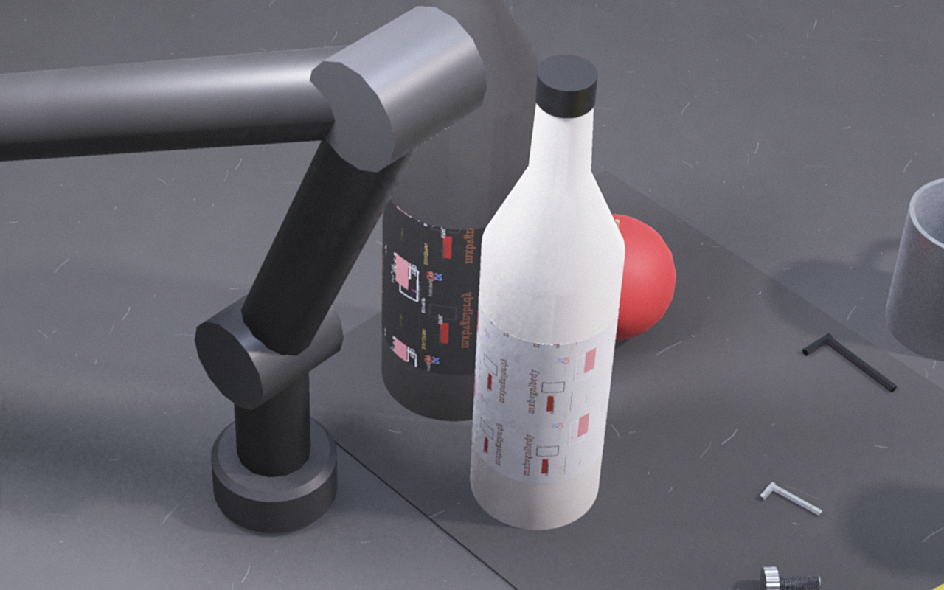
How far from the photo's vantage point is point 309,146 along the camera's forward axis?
4.859 feet

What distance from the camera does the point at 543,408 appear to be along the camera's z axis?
1161 mm

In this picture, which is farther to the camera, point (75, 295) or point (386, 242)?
point (75, 295)

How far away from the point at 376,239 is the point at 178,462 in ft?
0.760

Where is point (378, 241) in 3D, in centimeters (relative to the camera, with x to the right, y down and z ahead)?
(-6.2, -3.5, 141.1)

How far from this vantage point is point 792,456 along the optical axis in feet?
4.196

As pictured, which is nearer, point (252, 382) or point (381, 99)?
point (381, 99)

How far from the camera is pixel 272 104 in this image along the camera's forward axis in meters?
0.963

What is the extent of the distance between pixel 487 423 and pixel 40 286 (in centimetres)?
34.5

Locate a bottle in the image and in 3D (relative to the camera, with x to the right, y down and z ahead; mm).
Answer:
(547, 319), at (40, 13, 1115)

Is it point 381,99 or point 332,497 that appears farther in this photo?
point 332,497

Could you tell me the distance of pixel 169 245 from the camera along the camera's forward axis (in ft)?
4.595

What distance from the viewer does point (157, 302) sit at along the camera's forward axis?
1361mm

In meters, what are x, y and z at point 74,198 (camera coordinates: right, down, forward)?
(-0.268, -0.065, 1.432)

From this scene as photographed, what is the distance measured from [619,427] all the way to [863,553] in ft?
0.546

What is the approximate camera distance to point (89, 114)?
0.996 metres

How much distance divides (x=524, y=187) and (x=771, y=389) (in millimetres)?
298

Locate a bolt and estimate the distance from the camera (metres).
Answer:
(786, 582), 1.192 metres

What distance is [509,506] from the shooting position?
1.221 meters
